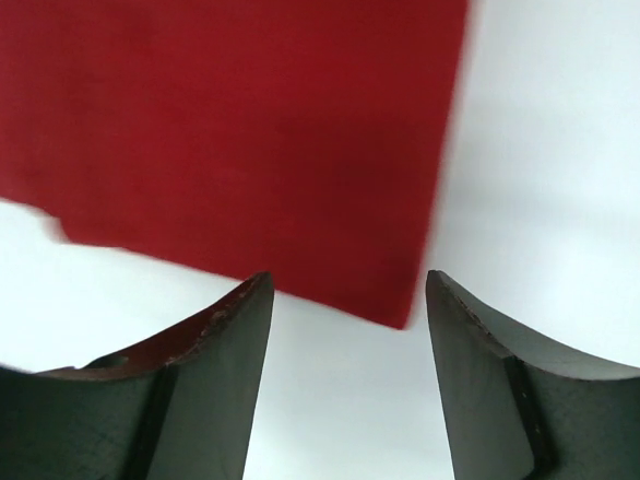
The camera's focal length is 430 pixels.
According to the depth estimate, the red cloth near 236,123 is 168 mm from the camera.
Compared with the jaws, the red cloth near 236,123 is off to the left.
